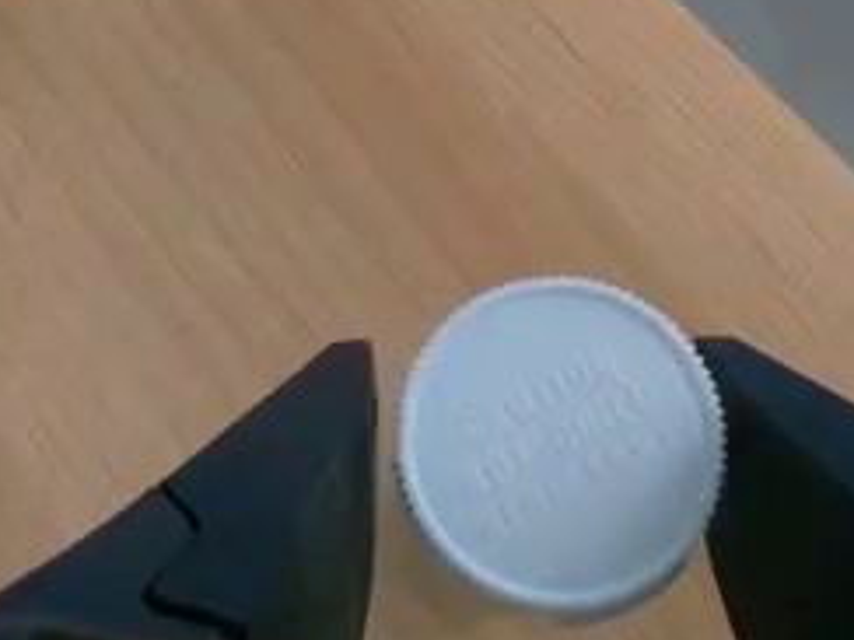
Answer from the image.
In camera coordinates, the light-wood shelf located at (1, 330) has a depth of 0.153 m.
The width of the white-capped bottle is 0.024 m.
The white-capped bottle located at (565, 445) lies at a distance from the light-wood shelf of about 0.097 m.
